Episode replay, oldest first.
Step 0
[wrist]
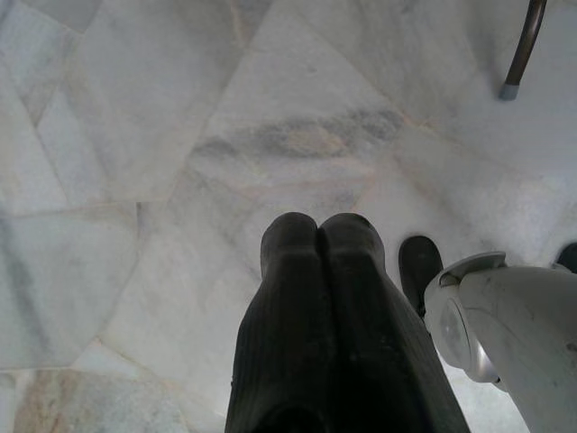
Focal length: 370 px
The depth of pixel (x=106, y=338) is 0.710 m.
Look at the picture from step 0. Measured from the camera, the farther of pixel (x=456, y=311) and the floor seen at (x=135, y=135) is the floor seen at (x=135, y=135).
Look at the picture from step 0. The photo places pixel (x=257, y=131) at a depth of 0.679 m.
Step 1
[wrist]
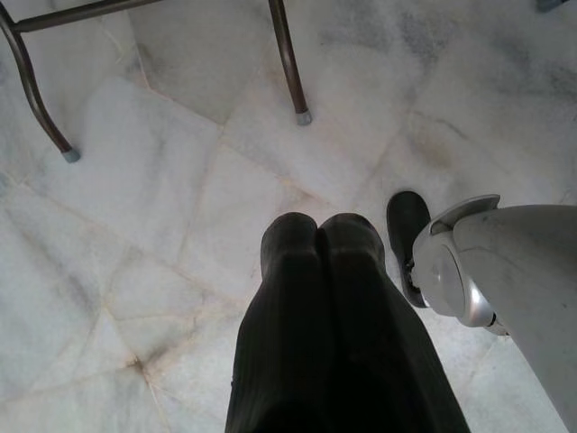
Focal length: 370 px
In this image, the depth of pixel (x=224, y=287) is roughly 0.686 m.
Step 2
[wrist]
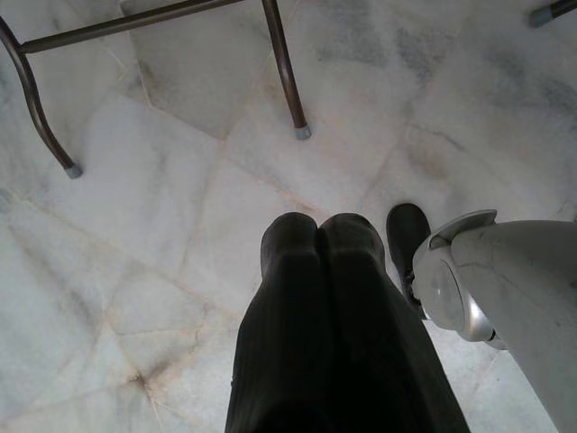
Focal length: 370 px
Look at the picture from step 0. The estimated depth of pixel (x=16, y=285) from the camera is 0.745 m.
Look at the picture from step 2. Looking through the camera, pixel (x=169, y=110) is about 0.692 m away.
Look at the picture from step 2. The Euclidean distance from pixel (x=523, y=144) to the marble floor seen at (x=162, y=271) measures 0.660 m.
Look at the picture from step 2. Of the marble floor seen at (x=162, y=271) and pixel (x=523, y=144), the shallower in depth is pixel (x=523, y=144).
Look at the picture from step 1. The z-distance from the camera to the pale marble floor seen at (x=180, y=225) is 0.692 m.
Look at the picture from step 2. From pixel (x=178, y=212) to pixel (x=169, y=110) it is 0.189 m.
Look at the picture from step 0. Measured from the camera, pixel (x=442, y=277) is 0.325 m away.
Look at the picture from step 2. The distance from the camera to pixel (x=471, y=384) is 0.629 m.
